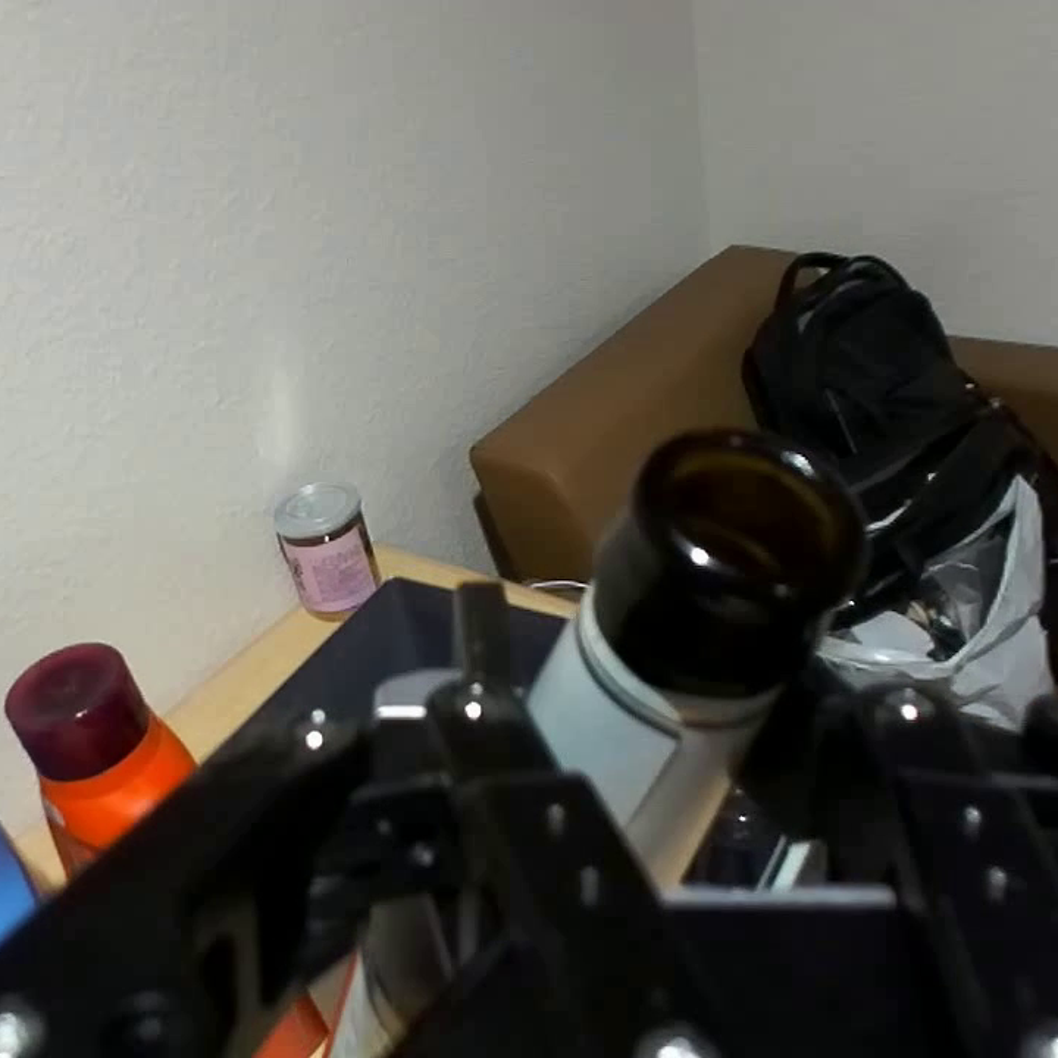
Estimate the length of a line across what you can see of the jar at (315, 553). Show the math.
True span ≈ 8.4 cm
Endpoints: (286, 561), (370, 540)
Span in pixels = √((370 − 286)² + (561 − 540)²) = 87 px
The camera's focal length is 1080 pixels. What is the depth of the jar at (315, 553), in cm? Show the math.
Depth = focal length × true span ÷ span in pixels = 1080 × 8.4 ÷ 87 = 104.3 cm
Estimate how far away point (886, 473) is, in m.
0.974
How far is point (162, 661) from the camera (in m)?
1.009
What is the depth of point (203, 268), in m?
0.947
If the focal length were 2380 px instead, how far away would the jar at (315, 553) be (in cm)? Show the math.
Depth = focal length × true span ÷ span in pixels = 2380 × 8.4 ÷ 87 = 229.8 cm
